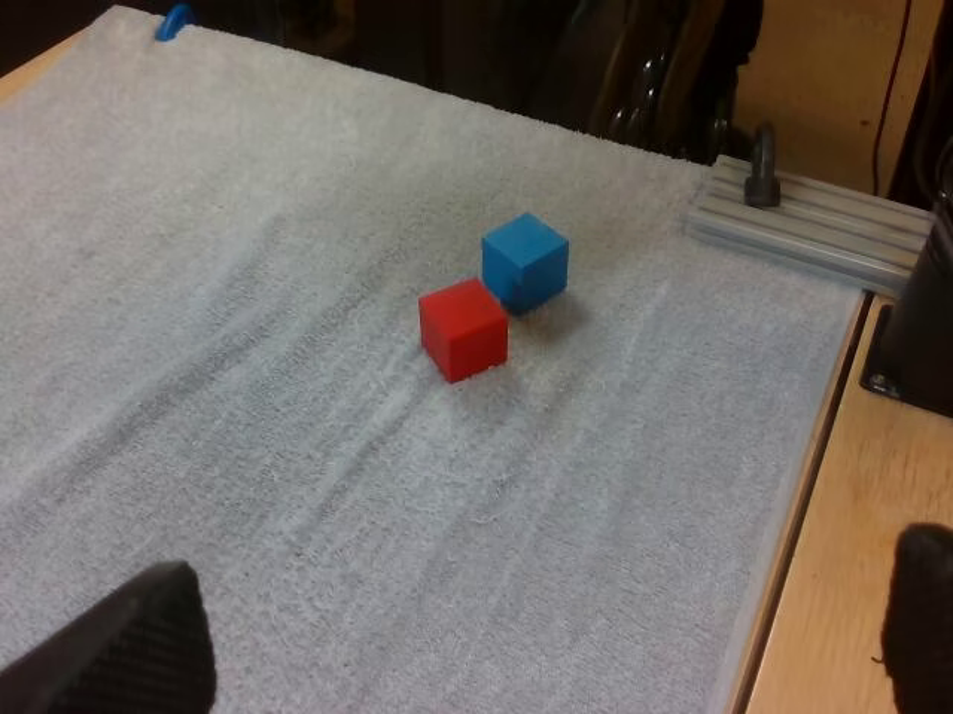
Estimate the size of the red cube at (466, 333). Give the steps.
Physical size ≈ 5.1 cm
Edges: (449, 288), (480, 370)
Size in pixels = √((480 - 449)² + (370 - 288)²) = 88 px
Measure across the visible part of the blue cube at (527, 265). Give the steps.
Physical size ≈ 5.4 cm
Edges: (506, 225), (546, 301)
Size in pixels = √((546 - 506)² + (301 - 225)²) = 86 px
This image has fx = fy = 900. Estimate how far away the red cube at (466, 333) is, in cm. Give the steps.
Depth = focal length · physical size / size in pixels = 900 · 5.1 / 88 = 52.2 cm
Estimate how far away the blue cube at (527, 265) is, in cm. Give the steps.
Depth = focal length · physical size / size in pixels = 900 · 5.4 / 86 = 56.5 cm
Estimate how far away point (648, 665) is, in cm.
40.4
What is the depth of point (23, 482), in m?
0.467
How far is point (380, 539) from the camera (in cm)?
44.9
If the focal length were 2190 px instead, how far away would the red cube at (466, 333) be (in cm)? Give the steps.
Depth = focal length · physical size / size in pixels = 2190 · 5.1 / 88 = 126.9 cm
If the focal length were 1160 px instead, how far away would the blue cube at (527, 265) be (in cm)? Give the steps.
Depth = focal length · physical size / size in pixels = 1160 · 5.4 / 86 = 72.8 cm
